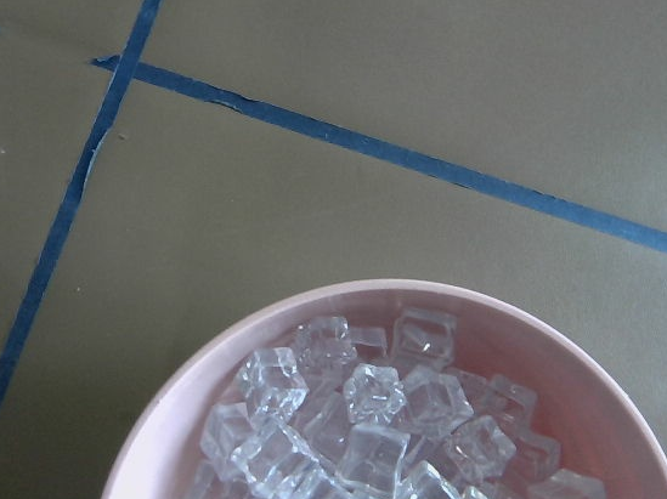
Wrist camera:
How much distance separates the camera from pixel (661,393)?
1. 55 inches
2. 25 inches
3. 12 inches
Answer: 3. 12 inches
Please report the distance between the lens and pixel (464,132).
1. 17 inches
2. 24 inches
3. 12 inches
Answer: 3. 12 inches
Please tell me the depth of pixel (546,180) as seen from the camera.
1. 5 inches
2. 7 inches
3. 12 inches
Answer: 3. 12 inches
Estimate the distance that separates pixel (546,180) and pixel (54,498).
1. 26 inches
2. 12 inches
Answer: 2. 12 inches
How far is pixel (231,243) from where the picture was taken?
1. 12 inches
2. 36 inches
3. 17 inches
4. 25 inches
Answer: 1. 12 inches
